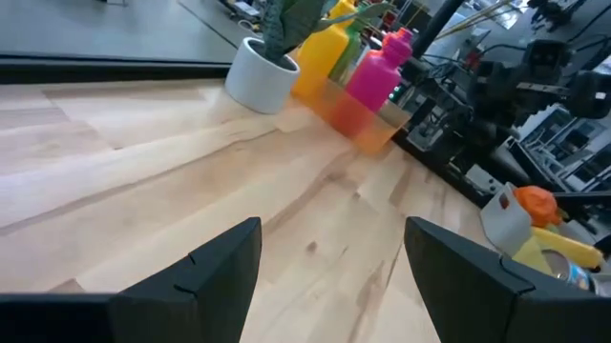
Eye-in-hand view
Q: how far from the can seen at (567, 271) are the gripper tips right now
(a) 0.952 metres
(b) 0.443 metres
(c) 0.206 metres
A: (b)
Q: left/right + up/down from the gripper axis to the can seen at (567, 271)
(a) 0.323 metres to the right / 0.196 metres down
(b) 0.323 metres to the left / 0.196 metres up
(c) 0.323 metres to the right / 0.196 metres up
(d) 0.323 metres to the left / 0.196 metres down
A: (a)
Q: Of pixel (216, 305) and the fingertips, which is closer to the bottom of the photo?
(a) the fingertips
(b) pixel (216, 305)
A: (b)
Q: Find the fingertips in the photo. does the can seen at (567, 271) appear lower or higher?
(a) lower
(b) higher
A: (a)
